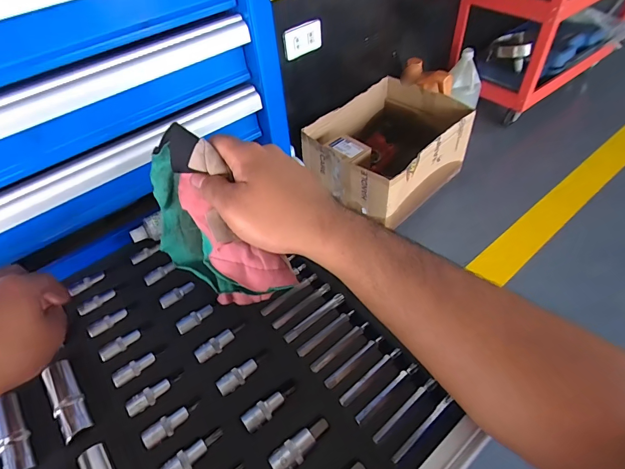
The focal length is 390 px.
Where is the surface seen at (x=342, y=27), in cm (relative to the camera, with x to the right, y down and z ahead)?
(8.7, -59.7, 111.2)

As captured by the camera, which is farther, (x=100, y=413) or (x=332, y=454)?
(x=100, y=413)

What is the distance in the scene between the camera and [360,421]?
0.313m

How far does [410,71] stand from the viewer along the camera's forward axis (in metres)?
1.313

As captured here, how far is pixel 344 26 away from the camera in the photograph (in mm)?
1113

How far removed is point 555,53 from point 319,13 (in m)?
0.978

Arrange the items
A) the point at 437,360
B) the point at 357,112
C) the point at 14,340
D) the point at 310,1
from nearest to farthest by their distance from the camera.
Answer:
the point at 437,360 < the point at 14,340 < the point at 310,1 < the point at 357,112

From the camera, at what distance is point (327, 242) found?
10.57 inches

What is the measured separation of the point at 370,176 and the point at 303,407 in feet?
2.541

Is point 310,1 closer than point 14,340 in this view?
No

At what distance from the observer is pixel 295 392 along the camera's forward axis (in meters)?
0.332

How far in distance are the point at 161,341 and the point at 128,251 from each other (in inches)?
5.18

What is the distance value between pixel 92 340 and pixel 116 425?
0.306ft

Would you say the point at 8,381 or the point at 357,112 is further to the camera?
the point at 357,112

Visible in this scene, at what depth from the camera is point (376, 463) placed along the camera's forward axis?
293mm

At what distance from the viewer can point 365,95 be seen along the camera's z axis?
1.303 meters

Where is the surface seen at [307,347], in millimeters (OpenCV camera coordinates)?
(-4, 105, 357)

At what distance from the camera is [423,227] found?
1.449 metres

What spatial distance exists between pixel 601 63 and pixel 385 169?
2.907ft

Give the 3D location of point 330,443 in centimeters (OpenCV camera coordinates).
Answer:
(1.4, 16.6, 30.6)

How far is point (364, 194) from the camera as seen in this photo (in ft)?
3.581

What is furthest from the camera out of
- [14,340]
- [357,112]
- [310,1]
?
[357,112]

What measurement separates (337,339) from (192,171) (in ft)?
0.652
